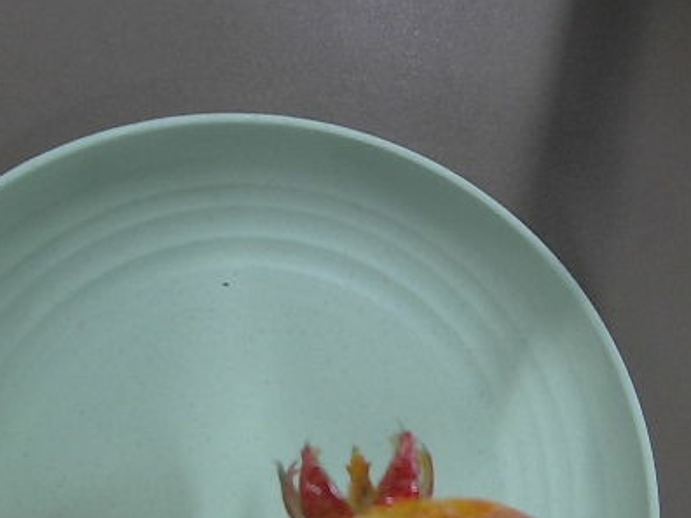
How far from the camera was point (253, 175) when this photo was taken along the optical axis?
0.230 meters

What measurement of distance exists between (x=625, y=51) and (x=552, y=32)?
0.025 metres

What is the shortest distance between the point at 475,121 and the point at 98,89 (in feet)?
0.376

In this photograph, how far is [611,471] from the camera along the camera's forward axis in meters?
0.232

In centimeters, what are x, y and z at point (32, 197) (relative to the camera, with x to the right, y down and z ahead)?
(-8.3, -1.6, 21.6)

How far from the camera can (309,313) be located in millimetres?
239

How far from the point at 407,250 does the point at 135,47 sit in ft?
0.333

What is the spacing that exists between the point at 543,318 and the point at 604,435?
39mm

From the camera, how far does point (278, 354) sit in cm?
23.8

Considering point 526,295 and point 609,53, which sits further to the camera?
point 609,53

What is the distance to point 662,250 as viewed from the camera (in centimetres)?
25.5

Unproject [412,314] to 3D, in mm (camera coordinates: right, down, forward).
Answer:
(20, 17, 239)

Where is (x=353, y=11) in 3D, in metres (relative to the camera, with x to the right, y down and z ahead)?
(0.002, -0.076, 0.249)

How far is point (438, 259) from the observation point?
0.236 meters

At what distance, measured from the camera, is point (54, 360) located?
232 mm

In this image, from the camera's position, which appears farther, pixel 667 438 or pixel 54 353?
pixel 667 438

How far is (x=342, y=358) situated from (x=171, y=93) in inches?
3.73

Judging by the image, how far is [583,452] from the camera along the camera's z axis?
23.5cm

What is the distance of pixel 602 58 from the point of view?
25.5 centimetres

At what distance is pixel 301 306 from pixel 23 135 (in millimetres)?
96

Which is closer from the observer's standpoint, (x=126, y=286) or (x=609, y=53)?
(x=126, y=286)
